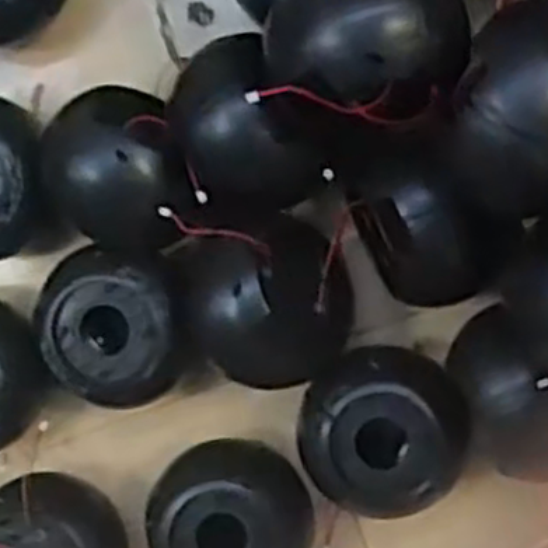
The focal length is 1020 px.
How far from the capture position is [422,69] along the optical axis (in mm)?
632

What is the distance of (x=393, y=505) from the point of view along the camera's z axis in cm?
77.5

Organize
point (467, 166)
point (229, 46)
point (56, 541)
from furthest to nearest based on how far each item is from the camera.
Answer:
point (56, 541), point (229, 46), point (467, 166)

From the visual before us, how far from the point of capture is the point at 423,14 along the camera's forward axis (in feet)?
2.048

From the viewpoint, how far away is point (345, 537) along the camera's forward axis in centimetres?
84.7

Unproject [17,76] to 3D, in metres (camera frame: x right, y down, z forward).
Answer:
(-0.212, -0.163, 0.852)

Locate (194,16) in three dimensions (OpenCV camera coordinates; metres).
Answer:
(-0.064, -0.207, 0.835)

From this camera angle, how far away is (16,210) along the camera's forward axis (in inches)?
30.80

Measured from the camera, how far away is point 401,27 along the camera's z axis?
627 millimetres

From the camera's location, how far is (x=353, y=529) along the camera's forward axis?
33.35 inches

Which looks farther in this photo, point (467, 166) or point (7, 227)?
point (7, 227)

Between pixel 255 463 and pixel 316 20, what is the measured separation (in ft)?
1.102

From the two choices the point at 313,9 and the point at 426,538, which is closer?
the point at 313,9

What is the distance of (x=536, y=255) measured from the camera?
0.627m

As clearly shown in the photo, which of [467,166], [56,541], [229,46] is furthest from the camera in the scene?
[56,541]

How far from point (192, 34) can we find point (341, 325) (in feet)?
0.877

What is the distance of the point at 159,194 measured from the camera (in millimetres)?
741

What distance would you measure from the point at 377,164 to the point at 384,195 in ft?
0.072

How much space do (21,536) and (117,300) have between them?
8.25 inches

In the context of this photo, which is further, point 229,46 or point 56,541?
point 56,541

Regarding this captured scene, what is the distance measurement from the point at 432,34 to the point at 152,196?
23.5 cm

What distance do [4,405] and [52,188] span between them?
18.2 cm

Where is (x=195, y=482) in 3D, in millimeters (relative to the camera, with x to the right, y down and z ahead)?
(-62, 164, 797)
